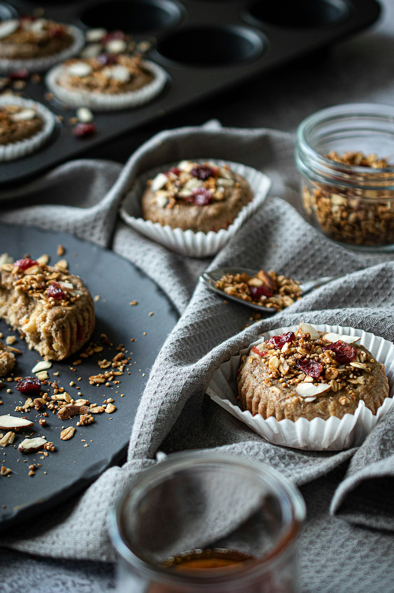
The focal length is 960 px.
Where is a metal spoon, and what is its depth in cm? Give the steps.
Pixel: (268, 310)
Edges: (199, 279), (343, 277)
Apparent size = sqrt((343 - 199)**2 + (279 - 277)**2) = 144 px
True size ~ 7.5 cm
Depth = focal length * true size / apparent size = 960 * 7.5 / 144 = 50.0 cm
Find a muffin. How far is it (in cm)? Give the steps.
Pixel: (310, 376)
Edges: (237, 377), (385, 376)
Apparent size = sqrt((385 - 237)**2 + (377 - 376)**2) = 148 px
True size ~ 6.4 cm
Depth = focal length * true size / apparent size = 960 * 6.4 / 148 = 41.5 cm
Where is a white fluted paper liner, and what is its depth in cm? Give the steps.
Pixel: (190, 236)
Edges: (129, 224), (264, 198)
Apparent size = sqrt((264 - 129)**2 + (224 - 198)**2) = 137 px
True size ~ 7.8 cm
Depth = focal length * true size / apparent size = 960 * 7.8 / 137 = 54.7 cm
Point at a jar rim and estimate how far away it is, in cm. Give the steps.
Pixel: (192, 462)
Edges: (108, 526), (304, 508)
Apparent size = sqrt((304 - 108)**2 + (526 - 508)**2) = 197 px
True size ~ 6.6 cm
Depth = focal length * true size / apparent size = 960 * 6.6 / 197 = 32.2 cm
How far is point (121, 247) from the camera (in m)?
0.54
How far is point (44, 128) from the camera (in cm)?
61.8
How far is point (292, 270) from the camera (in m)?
0.52
